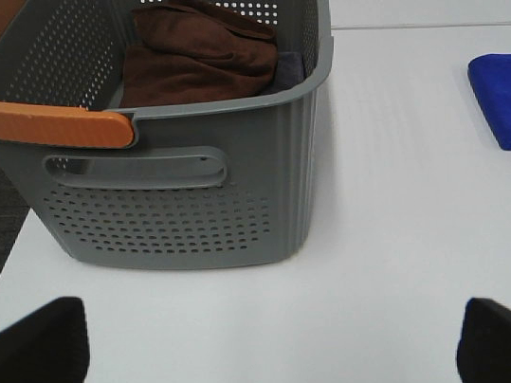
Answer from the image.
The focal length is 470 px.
how far left or right do the fingers have to go to be in line with the brown cloth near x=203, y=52
7.3cm to the left
After a 80cm push forward along its pointing axis, is the end effector still shy of the brown cloth? (Y/N)
N
gripper cam: up or down to line up with the brown cloth?
up
